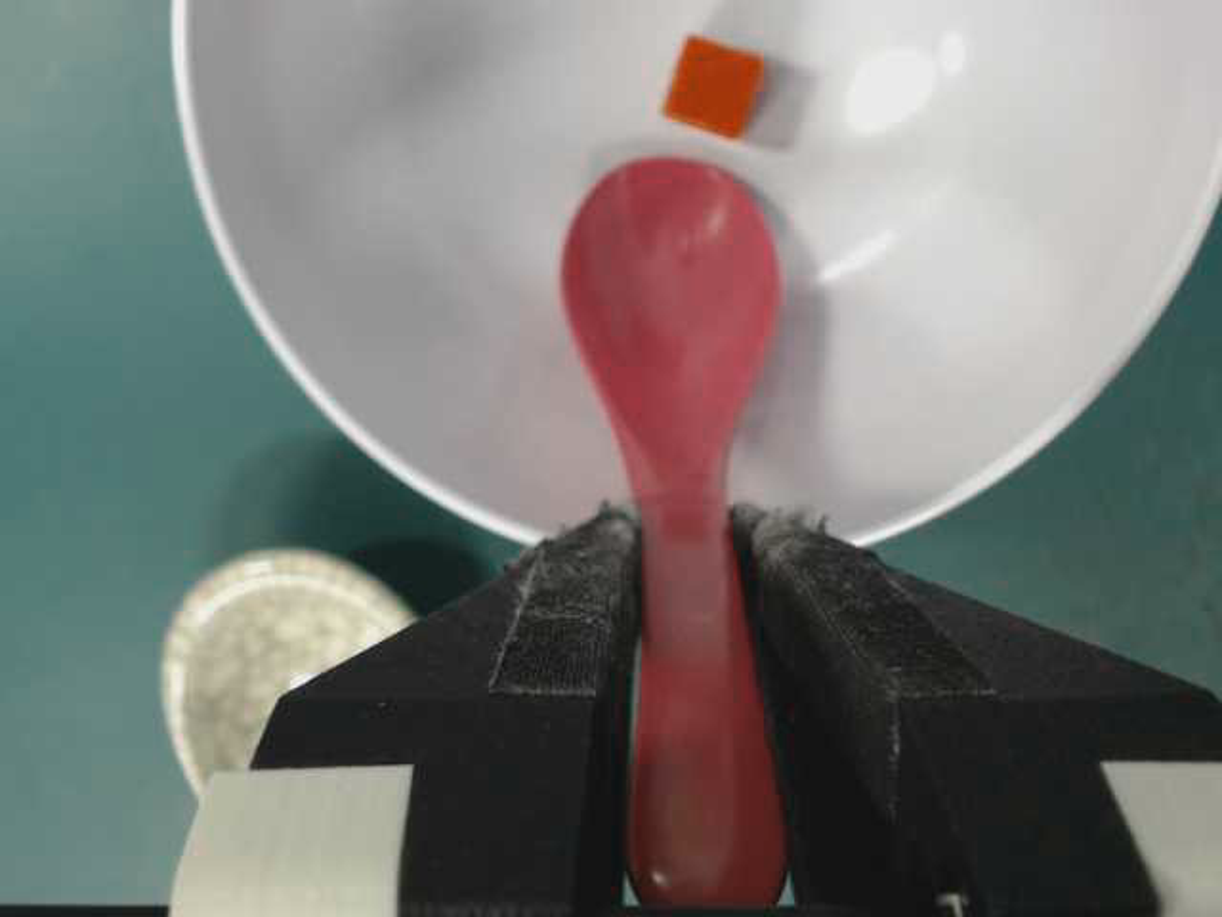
<question>How wide must the gripper open to fit around the tiny red-orange cube?</question>
<answer>roughly 1.5 centimetres</answer>
<question>Give me the range from the camera to the spoon.</question>
<answer>roughly 12.4 centimetres</answer>
